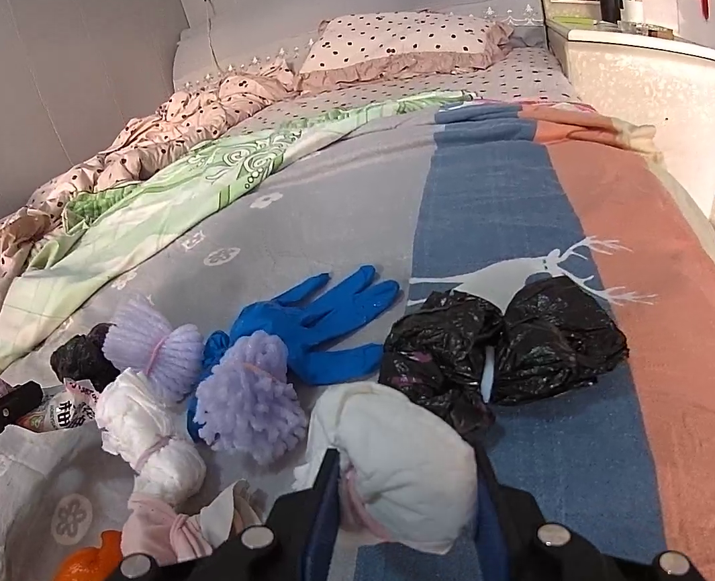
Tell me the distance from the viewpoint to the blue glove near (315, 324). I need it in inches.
11.7 in
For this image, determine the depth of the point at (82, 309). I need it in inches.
19.6 in
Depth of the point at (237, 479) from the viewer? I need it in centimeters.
20.9 cm
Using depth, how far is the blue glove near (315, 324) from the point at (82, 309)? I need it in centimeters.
41.7 cm
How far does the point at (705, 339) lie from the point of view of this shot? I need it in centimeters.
17.7 cm
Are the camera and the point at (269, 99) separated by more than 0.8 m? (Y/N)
Y
